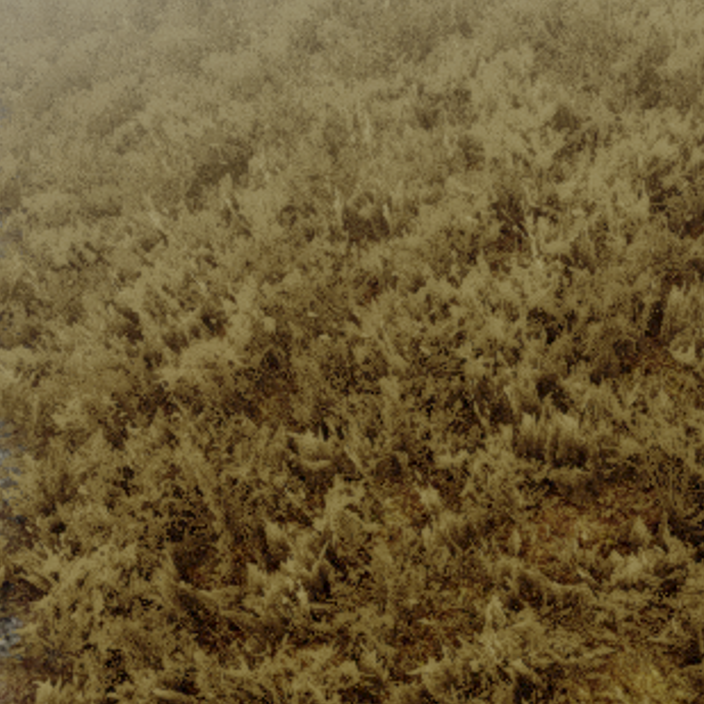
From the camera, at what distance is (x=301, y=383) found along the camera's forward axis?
428 centimetres

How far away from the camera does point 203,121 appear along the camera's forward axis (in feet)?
23.3

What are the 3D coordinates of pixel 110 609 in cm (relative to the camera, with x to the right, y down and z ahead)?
(-129, 137, 364)

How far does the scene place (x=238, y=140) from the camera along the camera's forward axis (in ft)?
23.0

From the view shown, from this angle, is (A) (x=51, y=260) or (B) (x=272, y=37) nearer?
(A) (x=51, y=260)

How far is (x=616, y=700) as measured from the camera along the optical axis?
3099 millimetres

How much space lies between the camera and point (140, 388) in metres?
4.93

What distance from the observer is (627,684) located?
3.13 meters

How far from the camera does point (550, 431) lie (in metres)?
3.79

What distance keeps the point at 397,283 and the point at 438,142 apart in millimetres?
1746

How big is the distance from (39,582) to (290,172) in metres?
3.78

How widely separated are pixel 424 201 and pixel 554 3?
249 cm

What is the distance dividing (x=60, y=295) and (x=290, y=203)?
81.2 inches

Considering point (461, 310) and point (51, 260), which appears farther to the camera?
point (51, 260)

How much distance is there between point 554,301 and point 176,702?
297cm

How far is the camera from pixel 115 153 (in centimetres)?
780

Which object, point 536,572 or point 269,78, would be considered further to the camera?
point 269,78

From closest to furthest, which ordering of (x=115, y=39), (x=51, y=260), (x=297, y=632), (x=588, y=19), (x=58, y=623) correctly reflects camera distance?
(x=297, y=632) → (x=58, y=623) → (x=588, y=19) → (x=51, y=260) → (x=115, y=39)

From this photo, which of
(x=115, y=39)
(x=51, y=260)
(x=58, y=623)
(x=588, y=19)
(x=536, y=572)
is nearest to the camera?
(x=536, y=572)

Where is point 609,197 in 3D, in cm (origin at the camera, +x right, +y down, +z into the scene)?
(139, -85, 442)

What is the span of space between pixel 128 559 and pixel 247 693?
36.4 inches

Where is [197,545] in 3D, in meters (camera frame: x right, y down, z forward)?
(-0.93, 1.15, 4.15)

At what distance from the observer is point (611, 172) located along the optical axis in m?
4.38
